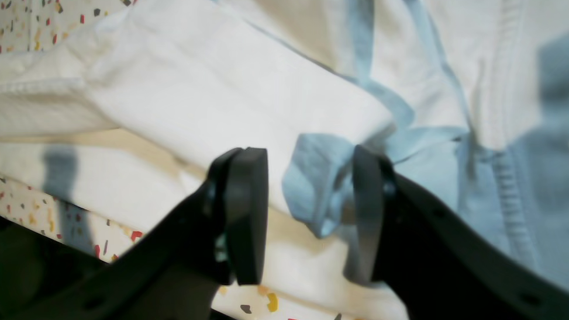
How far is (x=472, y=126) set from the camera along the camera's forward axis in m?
0.144

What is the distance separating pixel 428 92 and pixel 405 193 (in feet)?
0.299

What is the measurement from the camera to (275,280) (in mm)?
191

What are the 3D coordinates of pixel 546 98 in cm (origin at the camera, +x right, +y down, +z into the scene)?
(11.2, -2.6, 12.9)

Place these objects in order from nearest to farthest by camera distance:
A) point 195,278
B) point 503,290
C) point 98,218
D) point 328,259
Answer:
point 503,290 → point 195,278 → point 328,259 → point 98,218

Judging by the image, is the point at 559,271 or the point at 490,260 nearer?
the point at 490,260

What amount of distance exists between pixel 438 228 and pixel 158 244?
62 millimetres

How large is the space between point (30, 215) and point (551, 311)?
1.692 feet

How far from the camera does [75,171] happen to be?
1.067 ft

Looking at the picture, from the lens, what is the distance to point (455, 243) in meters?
0.063

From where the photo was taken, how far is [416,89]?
0.508 ft

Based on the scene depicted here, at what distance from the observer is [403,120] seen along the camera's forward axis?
0.511 feet

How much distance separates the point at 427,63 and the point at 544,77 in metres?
0.049

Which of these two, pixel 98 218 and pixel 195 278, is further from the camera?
pixel 98 218

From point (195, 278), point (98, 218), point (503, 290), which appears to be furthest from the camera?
point (98, 218)

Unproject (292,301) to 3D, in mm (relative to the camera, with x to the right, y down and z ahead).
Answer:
(5, 86, 192)

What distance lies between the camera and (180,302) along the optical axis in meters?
0.071

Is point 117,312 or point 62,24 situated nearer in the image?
point 117,312

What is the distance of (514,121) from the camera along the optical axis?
0.443 feet

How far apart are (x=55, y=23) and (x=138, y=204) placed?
213 millimetres

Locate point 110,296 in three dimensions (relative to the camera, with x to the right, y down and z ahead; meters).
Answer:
(-0.031, 0.024, 0.057)

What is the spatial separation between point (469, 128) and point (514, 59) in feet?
0.114

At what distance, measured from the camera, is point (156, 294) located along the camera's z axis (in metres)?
0.062
